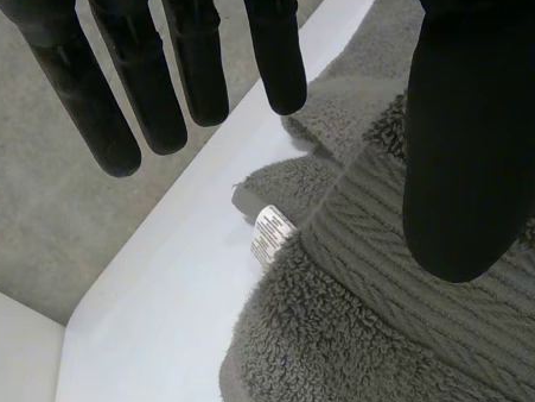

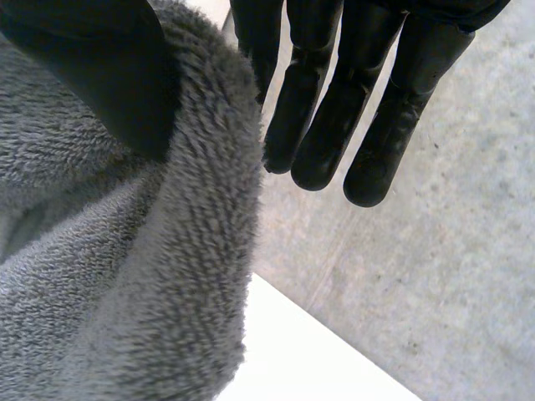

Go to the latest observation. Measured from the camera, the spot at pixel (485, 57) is 58 cm away.
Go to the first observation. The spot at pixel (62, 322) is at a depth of 67 cm.
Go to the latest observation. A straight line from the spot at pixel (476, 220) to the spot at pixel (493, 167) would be 10 cm long.
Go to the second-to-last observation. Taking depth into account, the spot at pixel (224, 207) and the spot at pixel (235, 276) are 12 cm apart.
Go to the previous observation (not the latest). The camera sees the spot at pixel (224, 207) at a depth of 47 cm.
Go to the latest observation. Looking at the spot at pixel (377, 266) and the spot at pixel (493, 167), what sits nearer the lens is the spot at pixel (493, 167).
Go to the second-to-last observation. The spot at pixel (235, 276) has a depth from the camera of 36 cm.
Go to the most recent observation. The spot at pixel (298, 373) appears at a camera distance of 55 cm.
